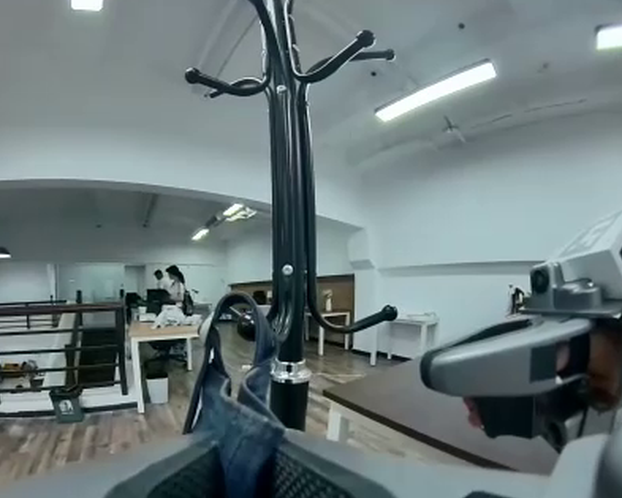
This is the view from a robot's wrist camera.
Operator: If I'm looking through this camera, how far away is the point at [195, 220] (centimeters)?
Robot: 431 centimeters
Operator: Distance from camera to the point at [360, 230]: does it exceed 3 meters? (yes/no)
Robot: yes
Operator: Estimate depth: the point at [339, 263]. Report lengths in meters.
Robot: 4.26 meters
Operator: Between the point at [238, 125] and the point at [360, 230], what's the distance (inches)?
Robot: 93 inches
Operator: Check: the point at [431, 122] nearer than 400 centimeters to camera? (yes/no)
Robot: yes
